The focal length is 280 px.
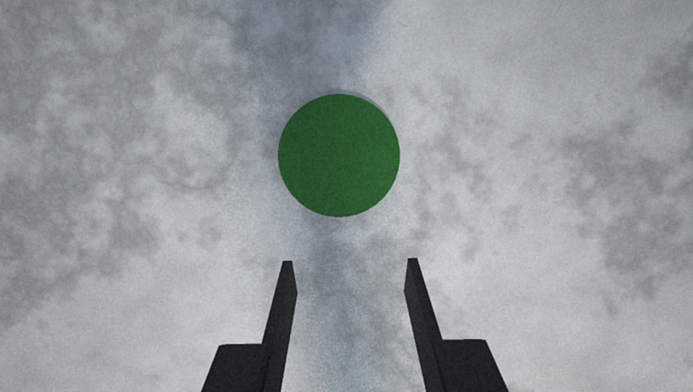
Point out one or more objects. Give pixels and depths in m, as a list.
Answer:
- coaster (338,155): 0.225 m

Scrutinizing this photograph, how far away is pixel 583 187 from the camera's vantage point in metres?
0.229

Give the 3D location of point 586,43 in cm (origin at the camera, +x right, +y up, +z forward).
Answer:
(18.7, 11.9, 21.9)

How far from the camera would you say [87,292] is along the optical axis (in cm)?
24.2

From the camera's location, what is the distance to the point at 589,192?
0.229 m

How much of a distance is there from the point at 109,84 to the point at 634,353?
19.33 inches

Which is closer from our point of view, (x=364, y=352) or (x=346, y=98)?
(x=346, y=98)

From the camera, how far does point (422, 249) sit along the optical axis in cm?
23.5

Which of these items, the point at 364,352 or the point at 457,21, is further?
the point at 364,352

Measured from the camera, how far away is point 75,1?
221mm

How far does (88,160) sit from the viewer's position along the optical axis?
0.232 meters

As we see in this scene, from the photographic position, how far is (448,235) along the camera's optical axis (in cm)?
23.4

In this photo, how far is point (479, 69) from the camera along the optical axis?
0.222 metres

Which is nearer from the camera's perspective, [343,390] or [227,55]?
[227,55]

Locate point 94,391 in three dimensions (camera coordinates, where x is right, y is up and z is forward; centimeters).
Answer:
(-22.4, -17.4, 25.0)

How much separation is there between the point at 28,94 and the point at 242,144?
0.581 ft

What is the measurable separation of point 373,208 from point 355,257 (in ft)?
0.146

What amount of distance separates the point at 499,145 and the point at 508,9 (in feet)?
0.340
